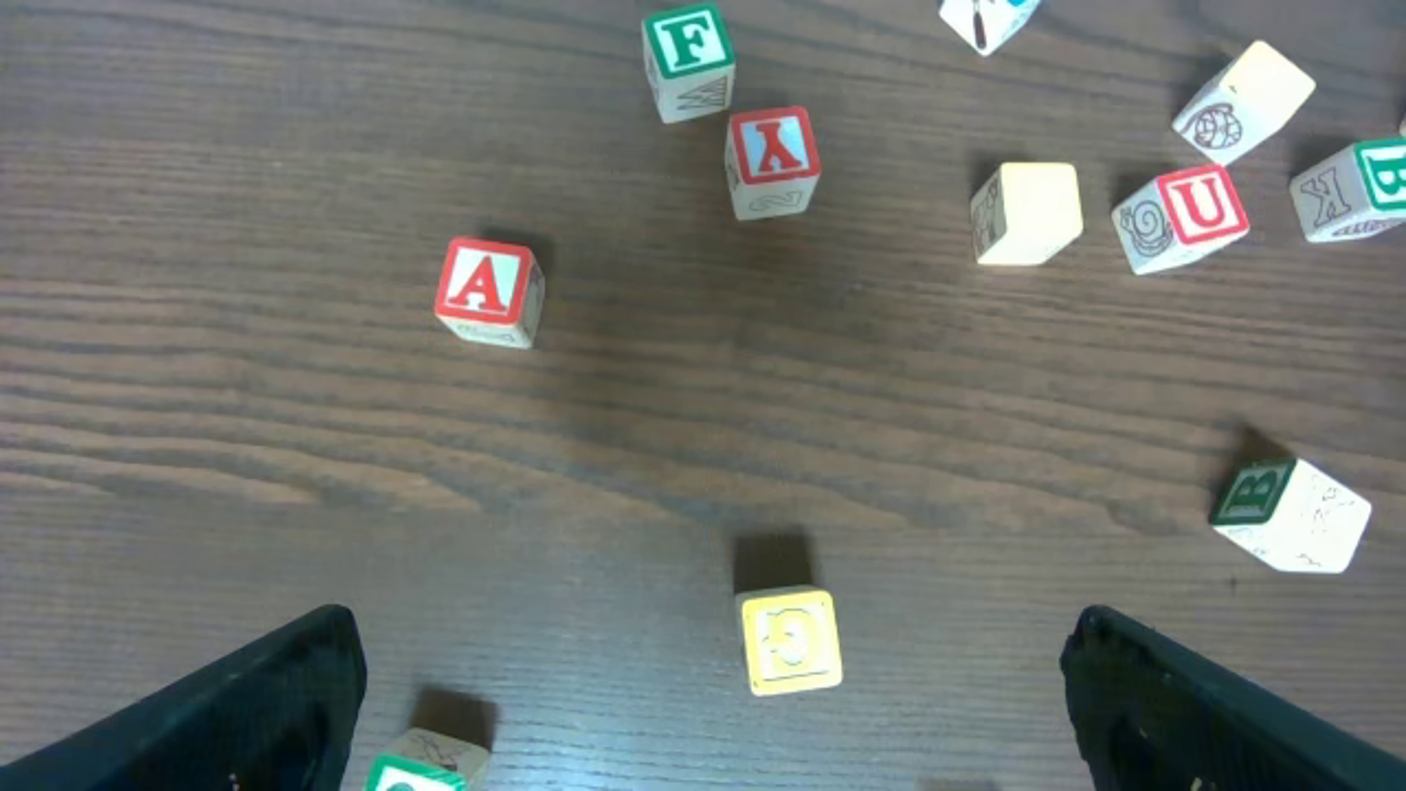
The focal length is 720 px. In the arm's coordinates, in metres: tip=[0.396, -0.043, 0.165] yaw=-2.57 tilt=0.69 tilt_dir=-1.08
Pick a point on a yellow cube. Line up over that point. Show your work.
Yellow cube: pixel (787, 614)
Spot straight below the gripper: (672, 595)
Gap right in the image ≈ 0.038 m
Gap up in the image ≈ -0.004 m
Image right, in the arm's axes = (cos(yaw), sin(yaw)) = (cos(-2.57), sin(-2.57)) = (-0.841, -0.541)
Image up, in the arm's axes = (-sin(yaw), cos(yaw)) = (0.541, -0.841)
Move = gap right × image right + gap up × image up = 0.038 × (-0.841, -0.541) + (-0.004) × (0.541, -0.841) = (-0.034, -0.017) m
Goal = tip + move = (0.396, -0.043) + (-0.034, -0.017) = (0.362, -0.060) m
Distance to move = √((-0.034)² + (-0.017)²) = 0.038 m
Lined up before the move (within 0.02 m)? 0.038 ≥ 0.02, so no
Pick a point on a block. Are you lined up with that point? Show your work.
Block: pixel (1246, 102)
Spot straight below the gripper: (672, 595)
Gap right in the image ≈ 0.223 m
Gap up in the image ≈ 0.193 m
Image right, in the arm's axes = (cos(yaw), sin(yaw)) = (cos(-2.57), sin(-2.57)) = (-0.841, -0.541)
Image up, in the arm's axes = (-sin(yaw), cos(yaw)) = (0.541, -0.841)
Move = gap right × image right + gap up × image up = 0.223 × (-0.841, -0.541) + 0.193 × (0.541, -0.841) = (-0.083, -0.283) m
Goal = tip + move = (0.396, -0.043) + (-0.083, -0.283) = (0.313, -0.326) m
Distance to move = √((-0.083)² + (-0.283)²) = 0.295 m
Lined up (within 0.02 m)? 0.295 ≥ 0.02, so no
